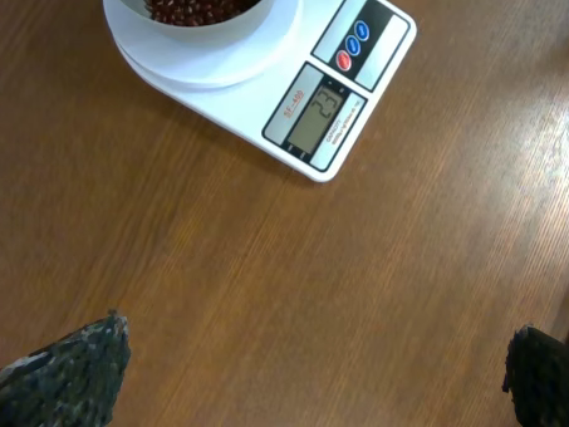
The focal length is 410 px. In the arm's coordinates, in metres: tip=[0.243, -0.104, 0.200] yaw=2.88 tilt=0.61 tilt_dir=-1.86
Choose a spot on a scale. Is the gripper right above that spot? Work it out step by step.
Scale: pixel (289, 83)
Where the gripper would land: (318, 291)
Gap right in the picture ≈ -0.023 m
Gap up in the picture ≈ 0.153 m
Picture right, in the arm's axes = (cos(yaw), sin(yaw)) = (cos(2.88), sin(2.88)) = (-0.966, 0.259)
Picture up, in the arm's axes = (-sin(yaw), cos(yaw)) = (-0.259, -0.966)
Move = gap right × picture right + gap up × picture up = -0.023 × (-0.966, 0.259) + 0.153 × (-0.259, -0.966) = (-0.017, -0.154) m
Goal = tip + move = (0.243, -0.104) + (-0.017, -0.154) = (0.226, -0.258) m
Distance to move = √((-0.017)² + (-0.154)²) = 0.155 m
Lined up (within 0.02 m)? 0.155 ≥ 0.02, so no
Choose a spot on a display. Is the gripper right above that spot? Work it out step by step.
Display: pixel (325, 102)
Where the gripper would land: (318, 291)
Gap right in the picture ≈ 0.004 m
Gap up in the picture ≈ 0.141 m
Picture right, in the arm's axes = (cos(yaw), sin(yaw)) = (cos(2.88), sin(2.88)) = (-0.966, 0.259)
Picture up, in the arm's axes = (-sin(yaw), cos(yaw)) = (-0.259, -0.966)
Move = gap right × picture right + gap up × picture up = 0.004 × (-0.966, 0.259) + 0.141 × (-0.259, -0.966) = (-0.040, -0.135) m
Goal = tip + move = (0.243, -0.104) + (-0.040, -0.135) = (0.203, -0.239) m
Distance to move = √((-0.040)² + (-0.135)²) = 0.141 m
Lined up (within 0.02 m)? 0.141 ≥ 0.02, so no
